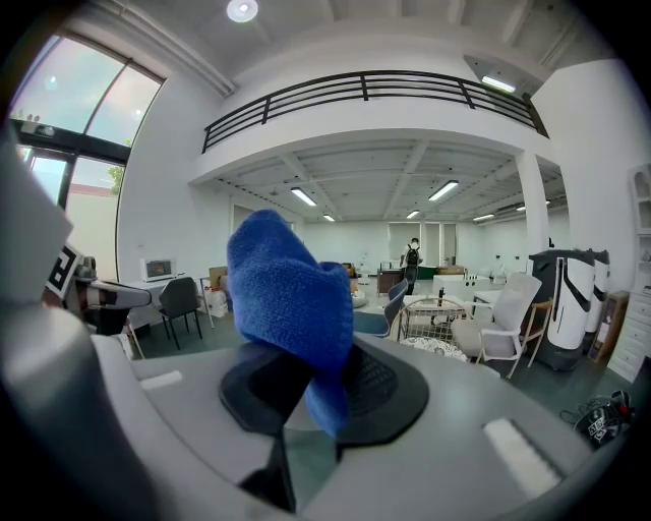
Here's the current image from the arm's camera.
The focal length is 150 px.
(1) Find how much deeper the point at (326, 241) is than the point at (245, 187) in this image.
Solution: Around 2.48 m deeper.
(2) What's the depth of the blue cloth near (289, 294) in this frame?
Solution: Around 0.08 m.
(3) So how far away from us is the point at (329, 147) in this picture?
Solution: I'd say 2.01 m.
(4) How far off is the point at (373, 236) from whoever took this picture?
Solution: 5.30 m.
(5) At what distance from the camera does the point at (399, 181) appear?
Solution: The depth is 2.98 m.
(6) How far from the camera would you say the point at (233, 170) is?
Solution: The depth is 2.47 m.
